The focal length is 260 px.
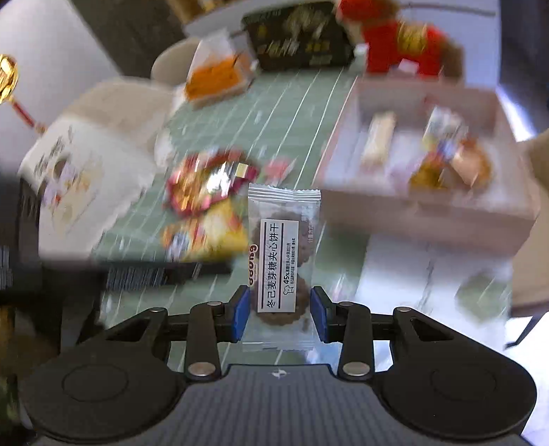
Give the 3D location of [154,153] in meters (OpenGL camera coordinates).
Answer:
(-0.243, 0.142, -0.482)

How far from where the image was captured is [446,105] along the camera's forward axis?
0.261 meters

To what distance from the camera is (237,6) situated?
3.312 feet

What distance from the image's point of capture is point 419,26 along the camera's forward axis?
0.293 m

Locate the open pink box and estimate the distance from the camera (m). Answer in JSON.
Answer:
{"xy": [350, 132], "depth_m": 0.288}

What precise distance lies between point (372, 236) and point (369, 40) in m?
0.352

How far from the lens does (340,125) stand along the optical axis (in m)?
0.262

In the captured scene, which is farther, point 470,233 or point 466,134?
point 466,134

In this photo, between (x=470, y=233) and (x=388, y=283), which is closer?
(x=470, y=233)

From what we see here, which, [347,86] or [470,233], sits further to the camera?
[347,86]

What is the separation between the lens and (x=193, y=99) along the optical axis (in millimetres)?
569

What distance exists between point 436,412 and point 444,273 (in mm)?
203

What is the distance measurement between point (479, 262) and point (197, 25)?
1.659 meters

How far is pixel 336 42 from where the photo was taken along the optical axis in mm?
418

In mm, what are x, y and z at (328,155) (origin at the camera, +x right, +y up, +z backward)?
(51, 65, -241)

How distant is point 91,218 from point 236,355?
409 millimetres

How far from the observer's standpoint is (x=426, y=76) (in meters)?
0.324

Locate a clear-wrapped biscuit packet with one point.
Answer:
[282, 259]

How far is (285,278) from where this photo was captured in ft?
0.420
